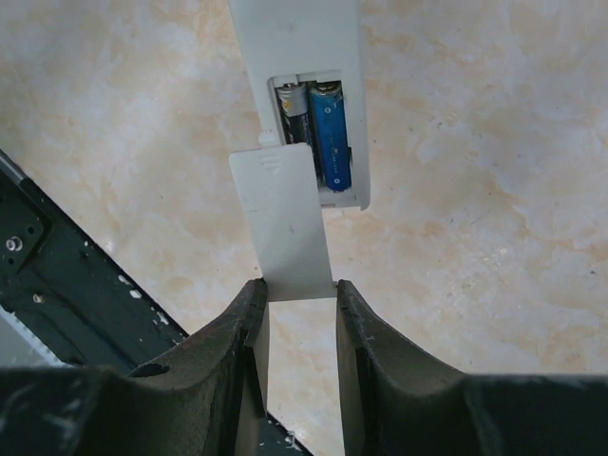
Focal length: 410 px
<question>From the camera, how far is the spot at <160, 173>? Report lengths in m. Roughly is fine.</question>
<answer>0.34</answer>
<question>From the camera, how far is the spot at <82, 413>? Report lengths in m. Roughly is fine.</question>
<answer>0.03</answer>
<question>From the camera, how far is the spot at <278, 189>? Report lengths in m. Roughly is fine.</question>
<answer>0.12</answer>
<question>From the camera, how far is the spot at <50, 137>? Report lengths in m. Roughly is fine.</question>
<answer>0.36</answer>
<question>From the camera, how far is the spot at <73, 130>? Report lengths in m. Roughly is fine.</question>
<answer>0.35</answer>
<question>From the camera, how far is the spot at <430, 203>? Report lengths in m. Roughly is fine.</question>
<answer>0.29</answer>
